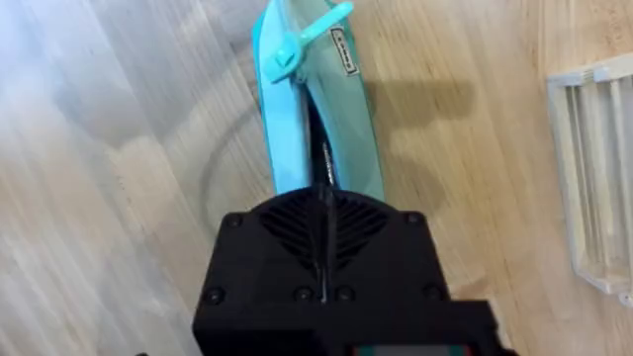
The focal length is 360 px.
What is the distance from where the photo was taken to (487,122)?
31.3 cm

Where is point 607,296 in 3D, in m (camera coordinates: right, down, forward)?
(0.272, 0.117, 0.342)

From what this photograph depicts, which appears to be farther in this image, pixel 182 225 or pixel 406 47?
pixel 182 225

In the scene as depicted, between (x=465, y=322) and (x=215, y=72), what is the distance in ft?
0.900

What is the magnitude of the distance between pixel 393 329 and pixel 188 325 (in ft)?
1.004

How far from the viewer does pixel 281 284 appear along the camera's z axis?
0.405 ft

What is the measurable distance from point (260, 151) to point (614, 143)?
292mm

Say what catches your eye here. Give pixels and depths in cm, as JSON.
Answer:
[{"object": "white-grey box", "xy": [593, 178], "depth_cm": 30.6}]

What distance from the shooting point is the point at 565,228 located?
1.085 feet

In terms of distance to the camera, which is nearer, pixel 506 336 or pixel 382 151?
pixel 382 151

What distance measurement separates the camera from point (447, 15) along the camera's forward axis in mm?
298

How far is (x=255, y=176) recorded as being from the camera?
1.052 feet

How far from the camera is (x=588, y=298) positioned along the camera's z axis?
34.3 centimetres

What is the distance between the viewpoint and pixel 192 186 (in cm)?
32.2

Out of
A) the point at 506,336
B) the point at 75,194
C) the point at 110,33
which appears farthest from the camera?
the point at 506,336

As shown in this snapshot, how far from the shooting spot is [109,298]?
0.342 metres

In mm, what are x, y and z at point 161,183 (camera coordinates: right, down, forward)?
(-142, 9, 322)

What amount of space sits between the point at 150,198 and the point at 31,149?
111 mm
